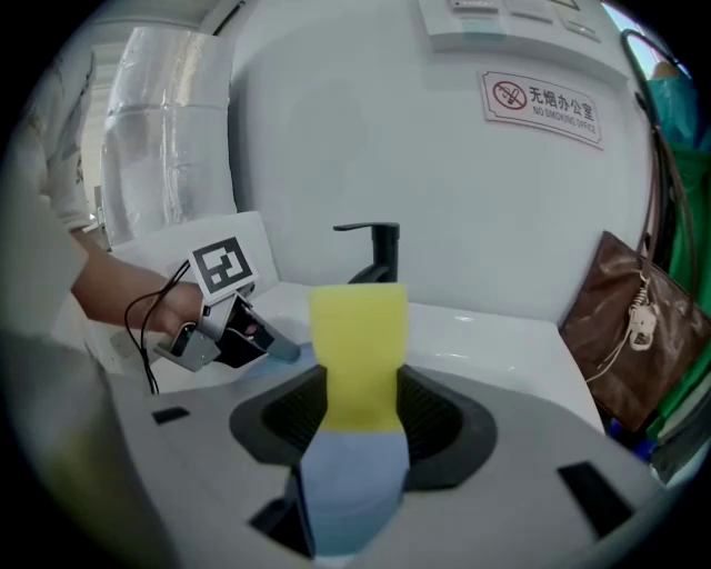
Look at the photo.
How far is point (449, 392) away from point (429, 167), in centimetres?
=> 33.7 cm
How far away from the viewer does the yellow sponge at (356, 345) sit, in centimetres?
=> 10.5 cm
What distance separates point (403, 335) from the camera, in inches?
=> 4.1 in
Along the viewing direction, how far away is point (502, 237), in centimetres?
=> 24.3 cm
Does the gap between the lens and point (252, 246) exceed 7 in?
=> yep
